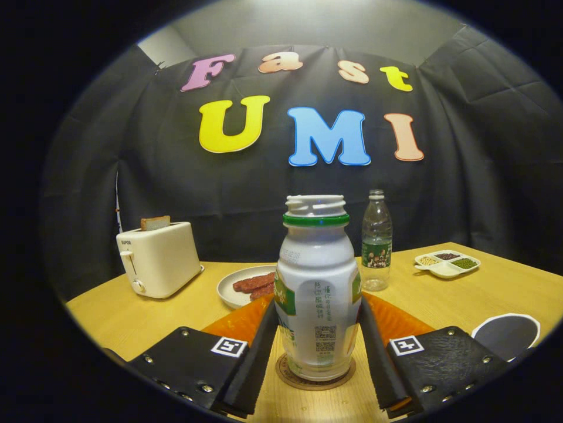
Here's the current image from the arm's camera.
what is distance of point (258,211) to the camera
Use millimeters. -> Looks like 619 millimeters.
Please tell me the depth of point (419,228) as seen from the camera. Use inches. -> Around 23.3 inches.
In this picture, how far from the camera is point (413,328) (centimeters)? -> Somewhere near 6.3 centimeters.
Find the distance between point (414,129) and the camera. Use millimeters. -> Close to 578 millimeters.
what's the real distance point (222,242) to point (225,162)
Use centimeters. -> Around 30.5 centimeters, point to point.
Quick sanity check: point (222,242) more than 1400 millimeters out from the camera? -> No.
